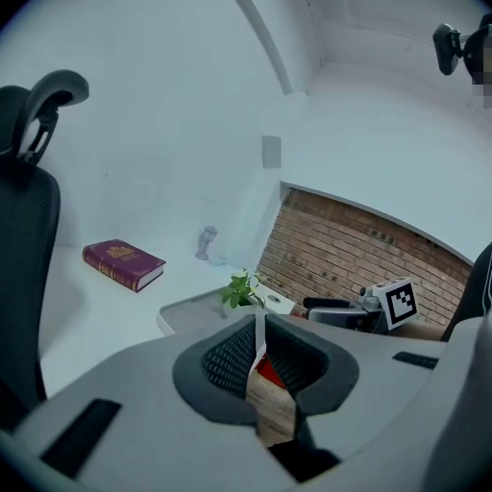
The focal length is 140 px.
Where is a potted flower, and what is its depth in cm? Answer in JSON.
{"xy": [240, 298], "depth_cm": 33.5}
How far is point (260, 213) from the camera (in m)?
0.970
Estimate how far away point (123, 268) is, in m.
0.295
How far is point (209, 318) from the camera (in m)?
0.328
